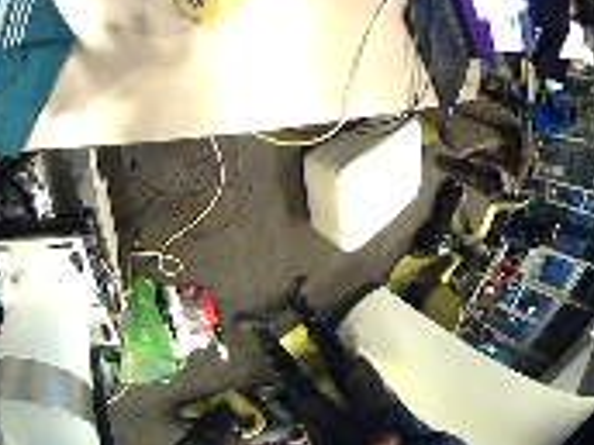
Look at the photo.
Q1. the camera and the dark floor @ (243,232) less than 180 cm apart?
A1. Yes.

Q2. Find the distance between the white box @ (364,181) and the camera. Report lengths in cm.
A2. 116.2 cm.

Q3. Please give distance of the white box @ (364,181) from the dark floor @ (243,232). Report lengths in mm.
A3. 623 mm.

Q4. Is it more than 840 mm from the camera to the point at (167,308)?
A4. Yes.

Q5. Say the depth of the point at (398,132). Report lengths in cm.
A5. 118.4 cm.

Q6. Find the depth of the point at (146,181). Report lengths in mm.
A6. 935 mm.

